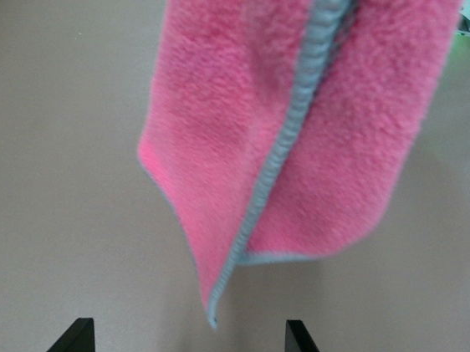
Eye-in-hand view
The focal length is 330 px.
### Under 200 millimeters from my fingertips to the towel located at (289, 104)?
Yes

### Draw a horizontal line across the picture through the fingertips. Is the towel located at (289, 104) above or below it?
Above

